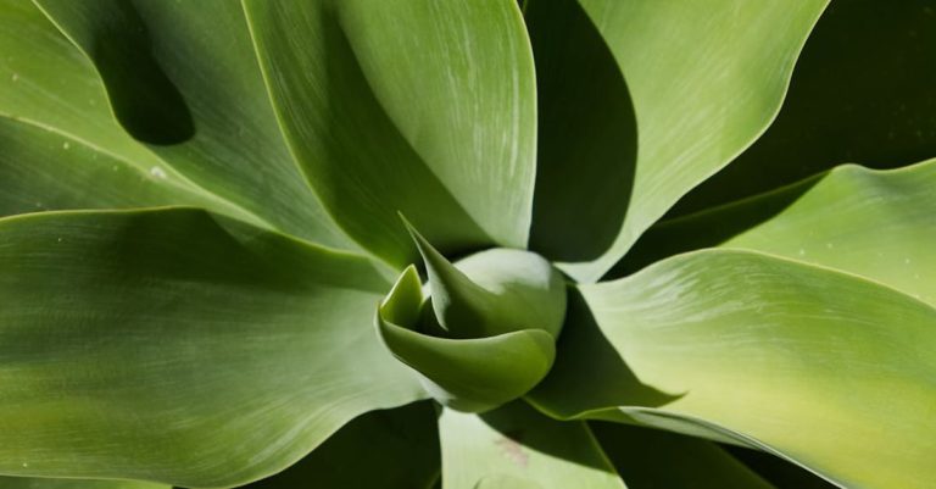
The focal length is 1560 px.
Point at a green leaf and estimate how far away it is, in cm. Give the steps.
Location: (462, 356)
Edge pixels: (375, 318), (535, 384)
Span in pixels = √((535 - 375)² + (384 - 318)²) = 173 px
Real span ≈ 7.4 cm
Depth = focal length × real span / span in pixels = 1560 × 7.4 / 173 = 66.7 cm
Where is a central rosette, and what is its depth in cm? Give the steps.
Location: (477, 324)
Edge pixels: (379, 329), (562, 320)
Span in pixels = √((562 - 379)² + (329 - 320)²) = 183 px
Real span ≈ 8.1 cm
Depth = focal length × real span / span in pixels = 1560 × 8.1 / 183 = 69.0 cm
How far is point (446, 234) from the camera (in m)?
0.777
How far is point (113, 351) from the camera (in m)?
0.711
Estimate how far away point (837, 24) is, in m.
0.798
